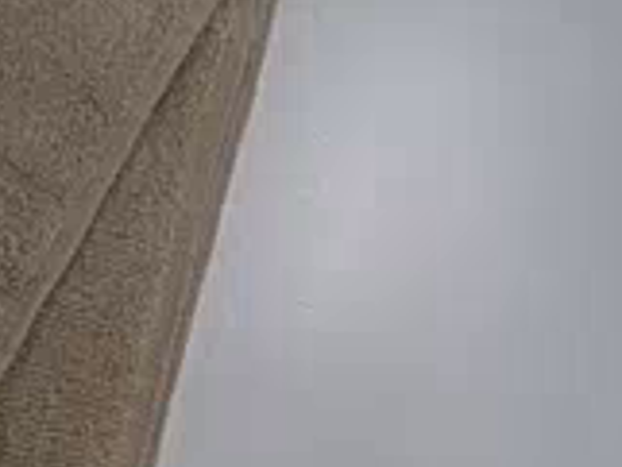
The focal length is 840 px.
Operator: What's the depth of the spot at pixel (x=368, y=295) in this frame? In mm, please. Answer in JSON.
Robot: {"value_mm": 295}
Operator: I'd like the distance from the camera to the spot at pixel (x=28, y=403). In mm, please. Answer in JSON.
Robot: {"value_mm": 207}
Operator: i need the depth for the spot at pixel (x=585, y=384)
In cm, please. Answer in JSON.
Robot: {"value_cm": 34.6}
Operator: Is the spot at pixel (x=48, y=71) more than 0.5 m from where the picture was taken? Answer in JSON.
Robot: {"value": false}
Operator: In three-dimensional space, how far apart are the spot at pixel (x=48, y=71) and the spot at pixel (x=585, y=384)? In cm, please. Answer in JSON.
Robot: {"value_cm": 23.6}
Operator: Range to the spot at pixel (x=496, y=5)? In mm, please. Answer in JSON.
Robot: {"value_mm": 383}
